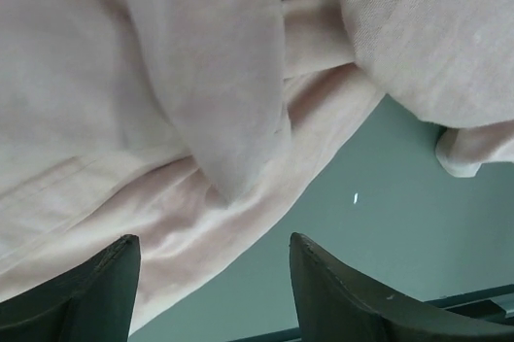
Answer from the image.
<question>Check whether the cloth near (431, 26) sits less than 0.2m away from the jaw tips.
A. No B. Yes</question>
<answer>B</answer>
